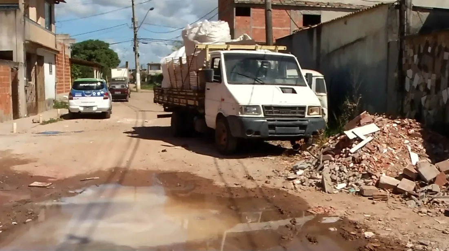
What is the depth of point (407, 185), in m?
7.078
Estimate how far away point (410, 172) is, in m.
7.434
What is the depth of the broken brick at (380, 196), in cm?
691.8
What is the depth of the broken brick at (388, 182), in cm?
732.8
